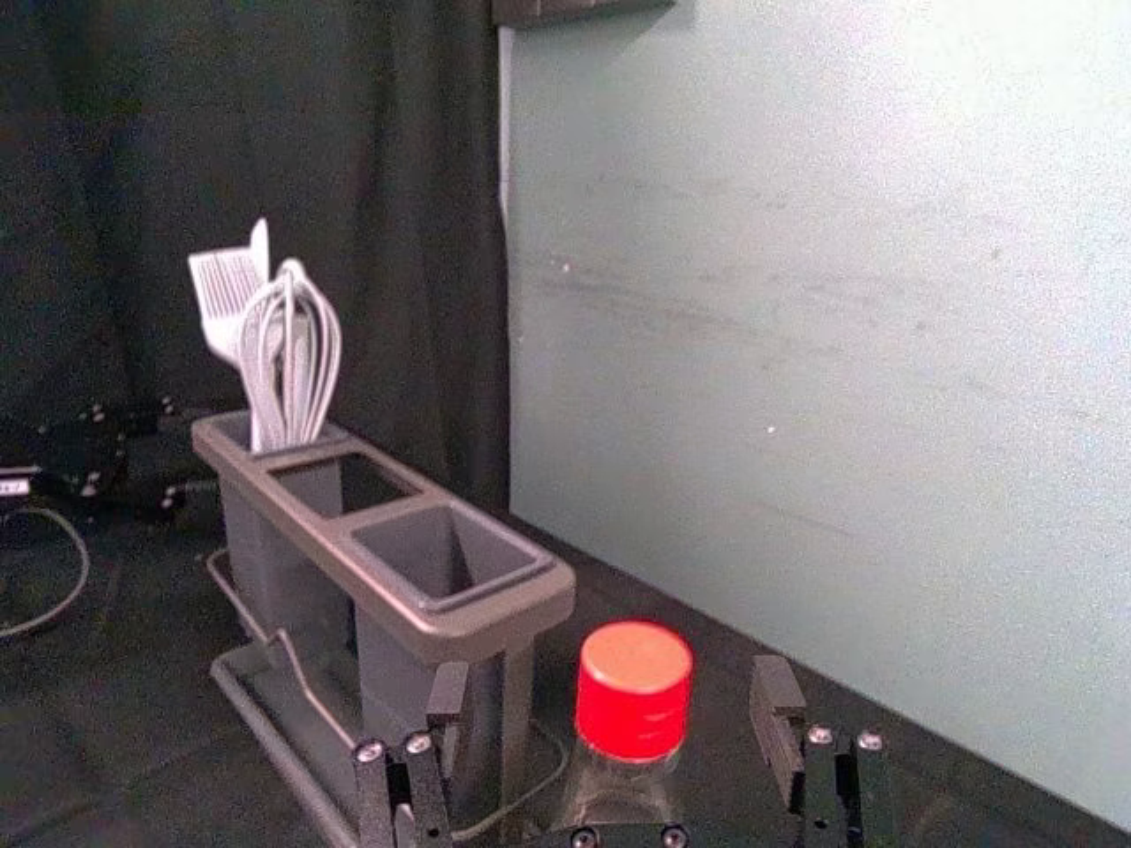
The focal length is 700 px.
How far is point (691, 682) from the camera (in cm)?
43.6
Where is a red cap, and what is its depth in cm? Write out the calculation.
Location: (633, 675)
Endpoints: (629, 759), (638, 623)
Size in the image = sqrt((638 - 629)^2 + (759 - 623)^2) = 136 px
Real size: about 3.4 cm
Distance = focal length * real size / size in the image = 700 * 3.4 / 136 = 17.5 cm
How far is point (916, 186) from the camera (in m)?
0.62
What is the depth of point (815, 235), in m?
0.69
